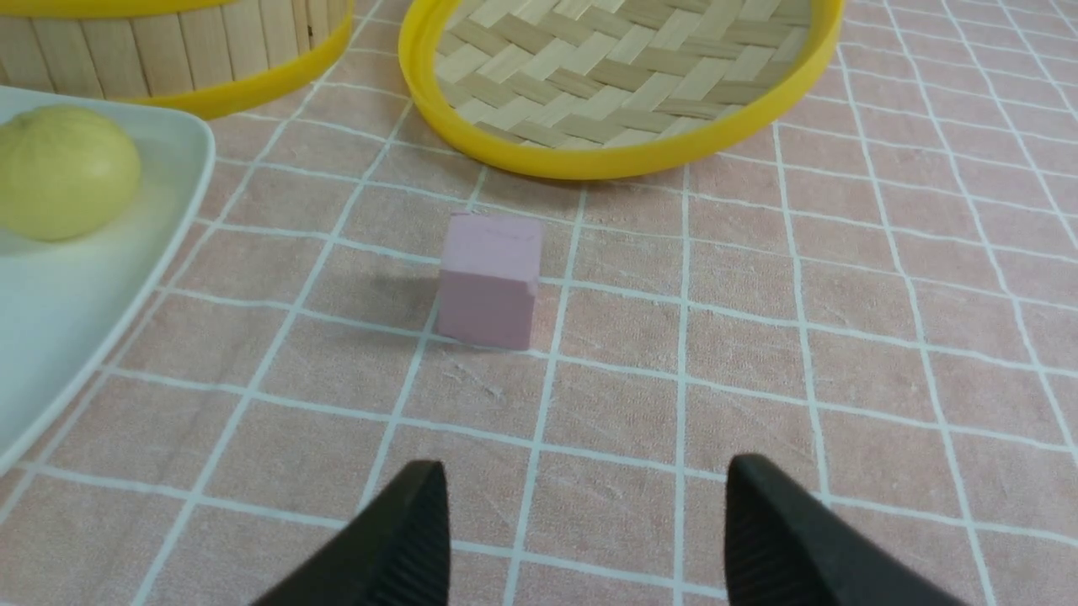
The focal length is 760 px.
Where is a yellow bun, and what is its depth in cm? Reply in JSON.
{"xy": [66, 171], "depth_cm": 26.9}
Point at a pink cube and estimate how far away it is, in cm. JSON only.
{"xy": [492, 279], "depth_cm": 26.0}
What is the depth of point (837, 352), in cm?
30.0
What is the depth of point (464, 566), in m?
0.222
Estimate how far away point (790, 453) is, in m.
0.263
